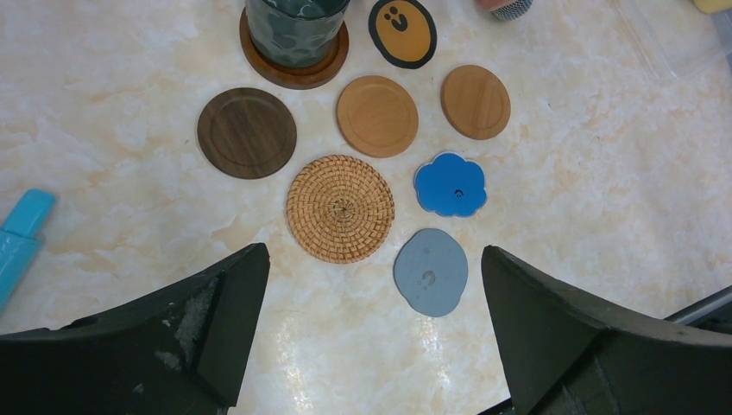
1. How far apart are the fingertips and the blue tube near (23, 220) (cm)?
29.1 cm.
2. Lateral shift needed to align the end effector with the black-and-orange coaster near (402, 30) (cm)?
3.4 cm to the right.
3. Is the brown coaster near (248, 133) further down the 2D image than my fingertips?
No.
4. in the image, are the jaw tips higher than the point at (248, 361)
Yes.
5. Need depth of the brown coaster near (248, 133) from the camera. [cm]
35.3 cm.
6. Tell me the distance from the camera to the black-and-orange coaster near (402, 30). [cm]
42.3 cm.
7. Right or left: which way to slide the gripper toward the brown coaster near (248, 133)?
Left.
